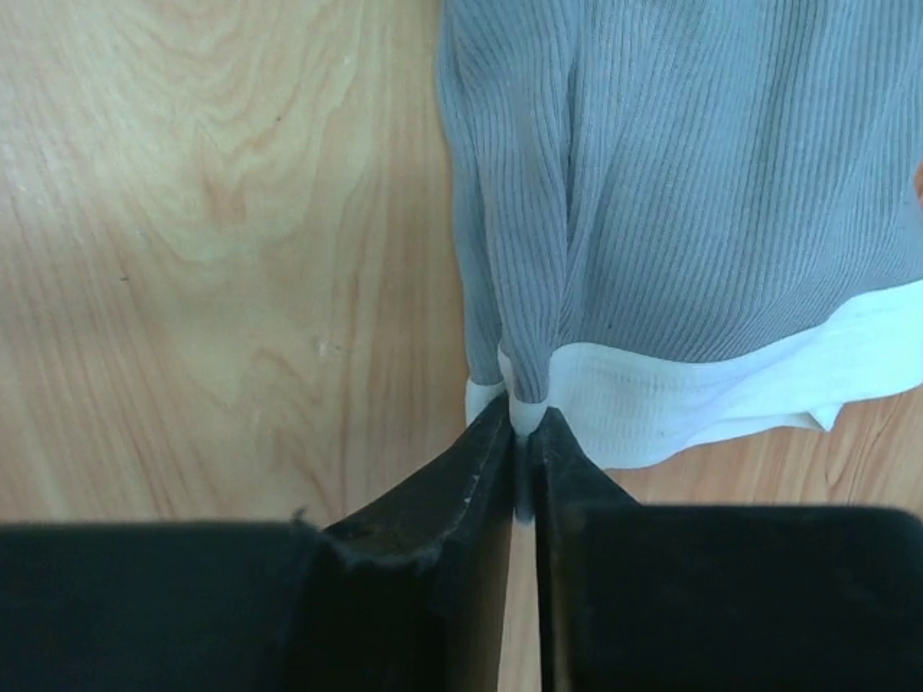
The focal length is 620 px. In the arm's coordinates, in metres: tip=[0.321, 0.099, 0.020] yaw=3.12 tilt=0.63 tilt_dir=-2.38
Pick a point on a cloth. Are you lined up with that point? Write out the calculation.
Cloth: at (691, 136)
Going straight down, the gripper lands at: (510, 403)
Offset right in the picture ~ 0.040 m
Offset up in the picture ~ 0.063 m
Picture right, in the arm's axes = (cos(yaw), sin(yaw)) = (cos(3.12), sin(3.12)) = (-1.000, 0.022)
Picture up, in the arm's axes = (-sin(yaw), cos(yaw)) = (-0.022, -1.000)
Move = offset right * picture right + offset up * picture up = 0.040 * (-1.000, 0.022) + 0.063 * (-0.022, -1.000) = (-0.041, -0.062) m
New position = tip + move = (0.321, 0.099) + (-0.041, -0.062) = (0.280, 0.037) m
Length of the move = sqrt((-0.041)**2 + (-0.062)**2) = 0.074 m
Lined up (within 0.02 m)? 0.074 >= 0.02, so no
